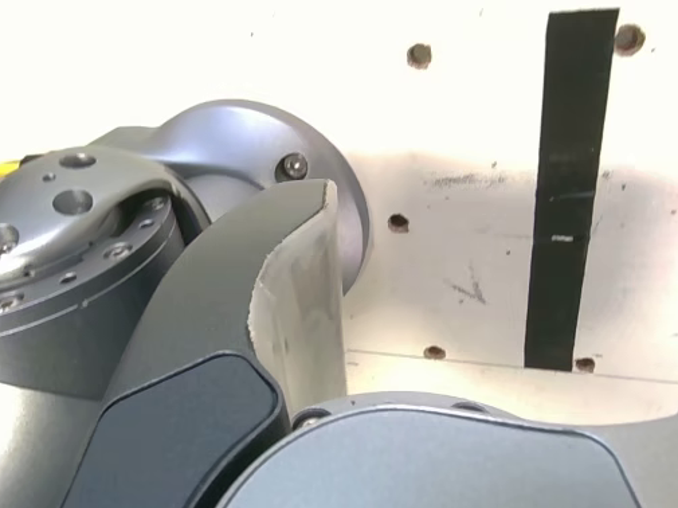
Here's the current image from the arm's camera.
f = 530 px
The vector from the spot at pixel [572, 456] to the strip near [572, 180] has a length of 156 mm.
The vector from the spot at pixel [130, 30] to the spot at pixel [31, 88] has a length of 61 mm.
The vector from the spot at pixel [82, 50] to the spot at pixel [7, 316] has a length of 140 mm.
